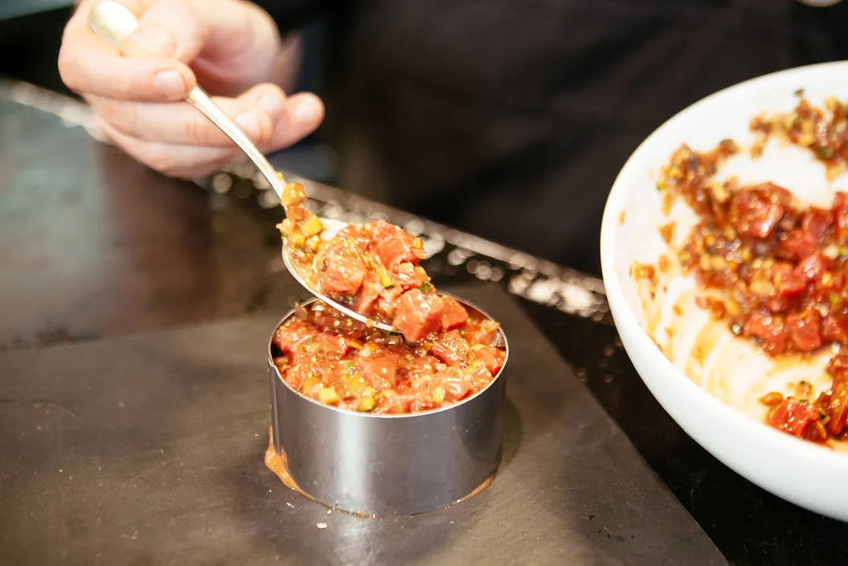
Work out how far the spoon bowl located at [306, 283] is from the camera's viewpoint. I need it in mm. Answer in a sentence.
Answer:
The depth of the spoon bowl located at [306, 283] is 415 millimetres.
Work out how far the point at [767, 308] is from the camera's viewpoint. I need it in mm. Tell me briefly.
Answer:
The depth of the point at [767, 308] is 448 millimetres.
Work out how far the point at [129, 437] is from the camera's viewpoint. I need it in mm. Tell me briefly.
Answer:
The depth of the point at [129, 437] is 414 millimetres.
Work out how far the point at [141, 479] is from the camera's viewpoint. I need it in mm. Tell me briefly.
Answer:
The depth of the point at [141, 479] is 396 millimetres.
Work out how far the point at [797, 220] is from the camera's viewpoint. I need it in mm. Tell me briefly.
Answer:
The depth of the point at [797, 220] is 452 millimetres.
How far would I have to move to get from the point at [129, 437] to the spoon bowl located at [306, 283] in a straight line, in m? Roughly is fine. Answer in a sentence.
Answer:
The spoon bowl located at [306, 283] lies at a distance from the point at [129, 437] of about 0.08 metres.
